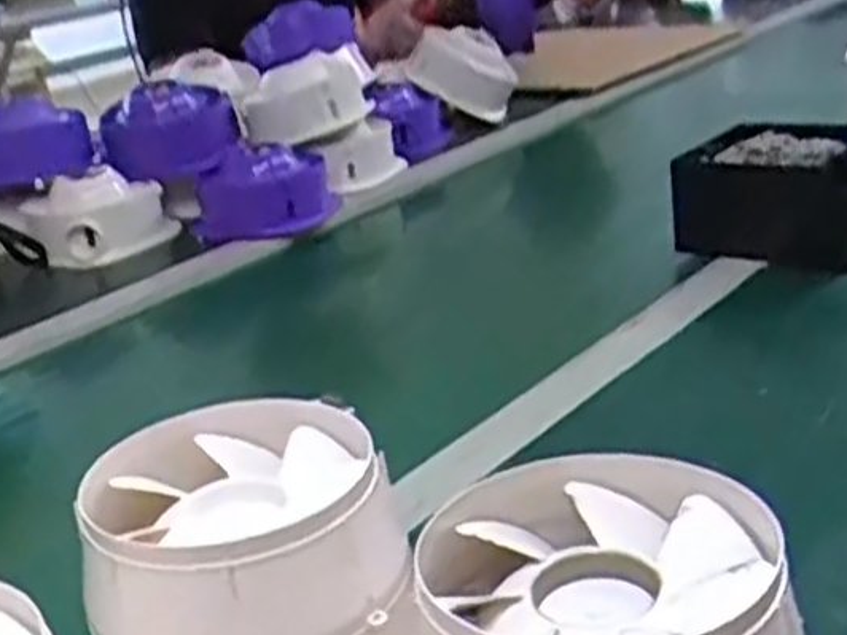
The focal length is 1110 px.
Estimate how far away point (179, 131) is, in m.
1.05
